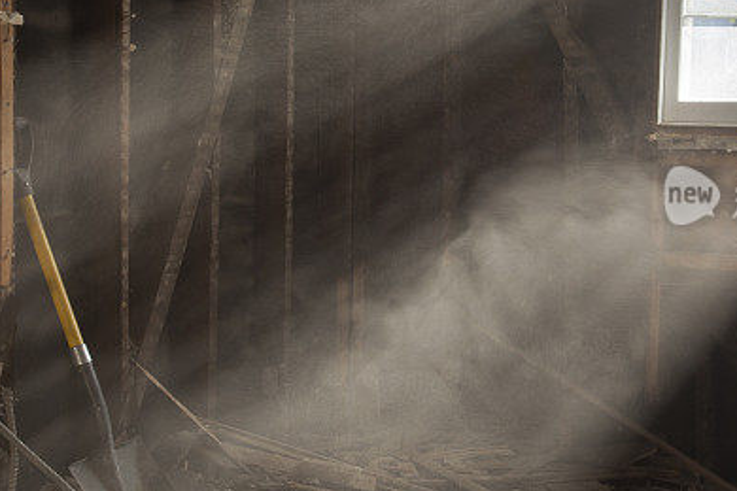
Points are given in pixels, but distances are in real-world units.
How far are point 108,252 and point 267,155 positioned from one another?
4.03 feet

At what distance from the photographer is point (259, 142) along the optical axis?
5009 millimetres

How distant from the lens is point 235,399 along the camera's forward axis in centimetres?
499

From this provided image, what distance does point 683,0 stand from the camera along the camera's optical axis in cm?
482

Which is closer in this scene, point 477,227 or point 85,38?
point 85,38

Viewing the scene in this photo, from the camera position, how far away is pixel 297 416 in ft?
17.1

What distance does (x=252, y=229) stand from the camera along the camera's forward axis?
16.7ft

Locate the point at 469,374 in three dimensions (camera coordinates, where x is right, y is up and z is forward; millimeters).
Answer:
(543, -696, 5280)

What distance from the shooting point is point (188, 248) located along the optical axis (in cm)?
465

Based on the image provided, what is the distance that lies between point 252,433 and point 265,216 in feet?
3.68

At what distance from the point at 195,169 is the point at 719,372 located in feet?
9.22

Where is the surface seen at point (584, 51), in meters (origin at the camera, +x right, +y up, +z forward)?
(1.11, 1.00, 4.94)

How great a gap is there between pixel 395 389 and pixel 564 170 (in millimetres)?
1490

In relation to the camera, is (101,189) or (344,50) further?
(344,50)

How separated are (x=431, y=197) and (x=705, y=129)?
143cm

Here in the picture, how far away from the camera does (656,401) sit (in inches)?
197

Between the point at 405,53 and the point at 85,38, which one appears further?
the point at 405,53

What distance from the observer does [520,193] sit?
16.9 ft

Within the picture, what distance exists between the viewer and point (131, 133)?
13.9 feet

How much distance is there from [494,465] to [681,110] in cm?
200

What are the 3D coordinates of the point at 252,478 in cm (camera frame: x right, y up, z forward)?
(-53, -105, 440)
